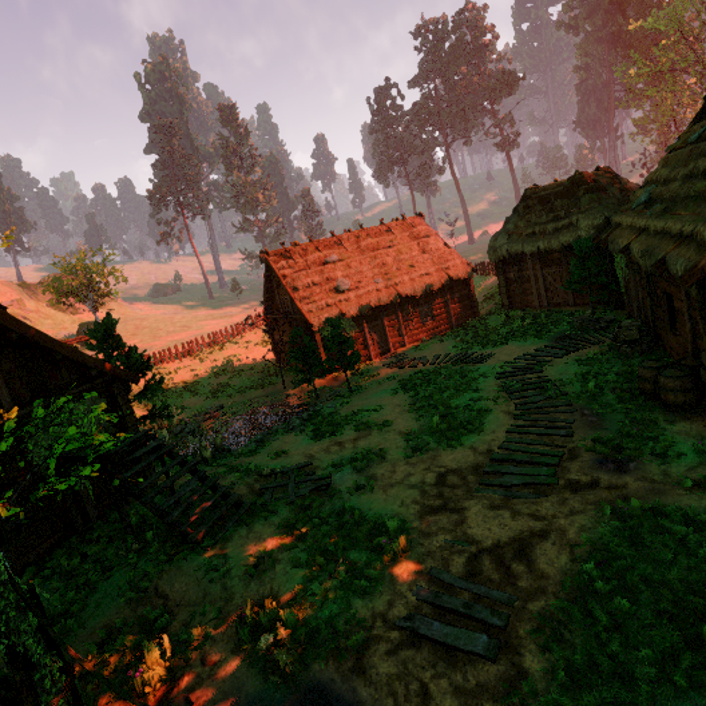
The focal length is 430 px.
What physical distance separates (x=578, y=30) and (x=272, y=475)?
84777mm

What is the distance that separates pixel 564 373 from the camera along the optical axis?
580 inches

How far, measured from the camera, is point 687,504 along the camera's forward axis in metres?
7.63

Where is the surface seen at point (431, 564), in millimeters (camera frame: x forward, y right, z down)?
(7712, 1316, 3629)

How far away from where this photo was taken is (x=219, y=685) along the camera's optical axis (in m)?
6.46

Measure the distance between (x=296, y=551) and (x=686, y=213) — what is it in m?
12.8

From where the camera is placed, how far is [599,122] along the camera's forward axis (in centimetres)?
7381

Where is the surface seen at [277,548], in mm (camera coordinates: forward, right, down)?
(9058, -1601, 4052)

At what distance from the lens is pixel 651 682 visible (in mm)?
5291

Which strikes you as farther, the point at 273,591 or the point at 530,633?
the point at 273,591

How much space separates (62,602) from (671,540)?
11052mm

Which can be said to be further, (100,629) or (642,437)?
(642,437)

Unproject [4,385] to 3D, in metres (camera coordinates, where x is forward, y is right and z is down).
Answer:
(10.44, -8.95, 0.84)

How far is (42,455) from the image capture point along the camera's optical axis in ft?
35.6

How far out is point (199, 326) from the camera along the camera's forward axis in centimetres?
5130

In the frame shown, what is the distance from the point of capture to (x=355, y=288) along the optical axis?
84.5ft

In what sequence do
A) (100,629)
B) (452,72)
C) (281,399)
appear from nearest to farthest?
(100,629), (281,399), (452,72)

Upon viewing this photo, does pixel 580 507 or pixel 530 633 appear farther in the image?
pixel 580 507

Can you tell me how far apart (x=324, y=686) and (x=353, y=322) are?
20.3 meters

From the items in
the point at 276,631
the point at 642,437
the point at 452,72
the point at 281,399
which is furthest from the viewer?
the point at 452,72

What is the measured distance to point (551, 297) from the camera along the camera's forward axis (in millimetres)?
23872

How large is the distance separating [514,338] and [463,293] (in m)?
9.61

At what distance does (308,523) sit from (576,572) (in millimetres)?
5254
